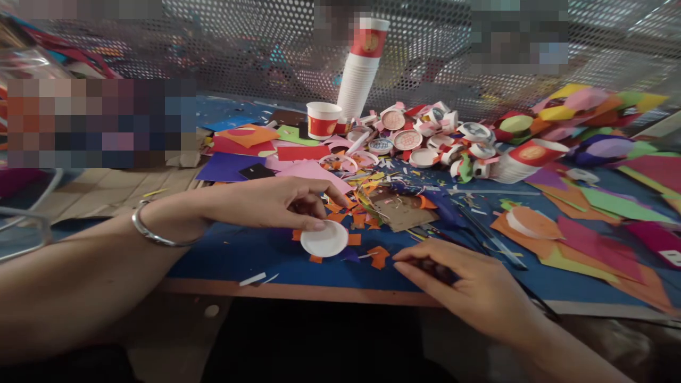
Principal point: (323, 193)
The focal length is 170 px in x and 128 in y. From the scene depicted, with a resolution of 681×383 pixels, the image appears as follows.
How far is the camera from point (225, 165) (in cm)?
28.2

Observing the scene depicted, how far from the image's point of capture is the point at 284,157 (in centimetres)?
33.1

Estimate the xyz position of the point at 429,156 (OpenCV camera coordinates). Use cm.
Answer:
(21.7, -10.2, 35.4)

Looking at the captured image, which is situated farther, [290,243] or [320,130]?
[320,130]

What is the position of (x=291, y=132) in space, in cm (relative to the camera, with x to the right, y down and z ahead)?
(-7.5, -18.4, 39.1)

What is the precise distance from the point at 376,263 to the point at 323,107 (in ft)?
1.203

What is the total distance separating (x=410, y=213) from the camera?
10.56 inches

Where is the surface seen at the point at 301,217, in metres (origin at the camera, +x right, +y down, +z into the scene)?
(-0.023, 0.032, 0.175)

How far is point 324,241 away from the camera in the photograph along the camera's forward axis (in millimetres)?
197

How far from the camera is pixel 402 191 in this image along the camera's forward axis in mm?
280

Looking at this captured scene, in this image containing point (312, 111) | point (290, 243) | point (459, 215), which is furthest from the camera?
point (312, 111)

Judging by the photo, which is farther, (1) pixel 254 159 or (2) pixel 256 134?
(2) pixel 256 134

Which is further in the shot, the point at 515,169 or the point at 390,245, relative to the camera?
the point at 515,169

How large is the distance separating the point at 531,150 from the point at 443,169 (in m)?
0.135

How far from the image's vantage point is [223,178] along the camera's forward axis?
26.2 centimetres

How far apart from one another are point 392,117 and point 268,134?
0.266m

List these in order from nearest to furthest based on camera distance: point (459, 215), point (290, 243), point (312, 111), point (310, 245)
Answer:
1. point (310, 245)
2. point (290, 243)
3. point (459, 215)
4. point (312, 111)

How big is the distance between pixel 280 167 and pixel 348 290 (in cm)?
26.1

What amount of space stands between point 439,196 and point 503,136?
408mm

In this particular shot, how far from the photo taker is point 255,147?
1.101 feet

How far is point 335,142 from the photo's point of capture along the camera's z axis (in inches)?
14.85

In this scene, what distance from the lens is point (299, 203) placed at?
22.4 centimetres

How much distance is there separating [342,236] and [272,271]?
0.314 ft
